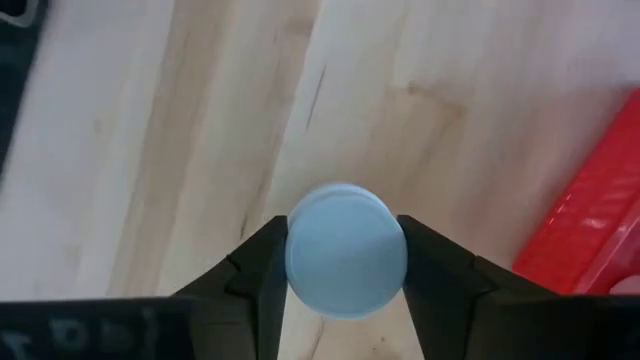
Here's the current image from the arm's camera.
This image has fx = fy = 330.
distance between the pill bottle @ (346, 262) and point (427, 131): 10.4 cm
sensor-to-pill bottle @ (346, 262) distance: 9.2 cm
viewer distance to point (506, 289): 6.1 cm
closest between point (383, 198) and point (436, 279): point (436, 279)
